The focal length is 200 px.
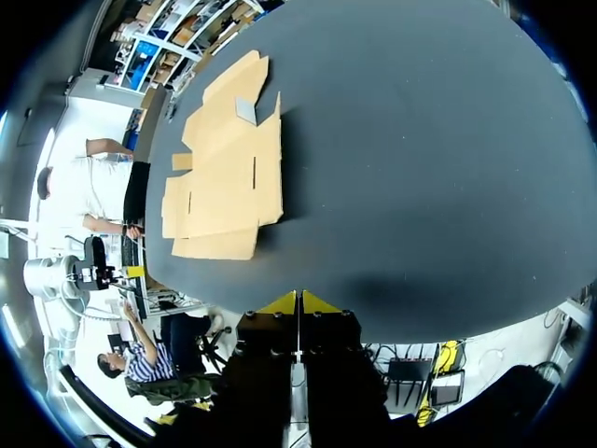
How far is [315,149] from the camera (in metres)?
0.186

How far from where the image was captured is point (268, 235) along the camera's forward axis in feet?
0.701

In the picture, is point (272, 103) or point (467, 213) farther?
point (272, 103)

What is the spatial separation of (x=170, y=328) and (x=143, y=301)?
0.348m

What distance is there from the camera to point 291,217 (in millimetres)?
197

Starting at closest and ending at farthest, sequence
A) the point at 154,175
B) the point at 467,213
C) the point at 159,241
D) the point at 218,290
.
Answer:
1. the point at 467,213
2. the point at 218,290
3. the point at 159,241
4. the point at 154,175

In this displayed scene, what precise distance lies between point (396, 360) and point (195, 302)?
1.509 meters

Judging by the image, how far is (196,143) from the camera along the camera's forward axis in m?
0.349

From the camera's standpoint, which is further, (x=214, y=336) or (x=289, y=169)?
(x=214, y=336)

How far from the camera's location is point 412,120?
0.132 metres

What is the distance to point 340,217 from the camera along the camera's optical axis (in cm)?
16.7

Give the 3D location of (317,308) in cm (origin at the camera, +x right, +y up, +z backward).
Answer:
(0.8, -4.1, -8.9)

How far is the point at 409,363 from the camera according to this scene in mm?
605

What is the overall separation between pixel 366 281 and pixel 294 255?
0.075m

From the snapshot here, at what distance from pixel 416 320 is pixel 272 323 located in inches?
4.74

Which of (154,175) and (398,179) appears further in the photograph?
(154,175)

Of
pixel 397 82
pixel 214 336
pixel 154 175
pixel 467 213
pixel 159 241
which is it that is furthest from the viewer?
pixel 214 336

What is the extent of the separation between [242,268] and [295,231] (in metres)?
0.094

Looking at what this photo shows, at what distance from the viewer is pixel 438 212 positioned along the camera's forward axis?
12.1 cm

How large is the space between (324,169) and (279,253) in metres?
0.096

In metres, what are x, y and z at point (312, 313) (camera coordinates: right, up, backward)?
(0.005, -0.040, -0.082)

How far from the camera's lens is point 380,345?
0.693 metres

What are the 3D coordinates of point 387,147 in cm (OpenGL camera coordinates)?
(7.3, 6.4, -14.6)
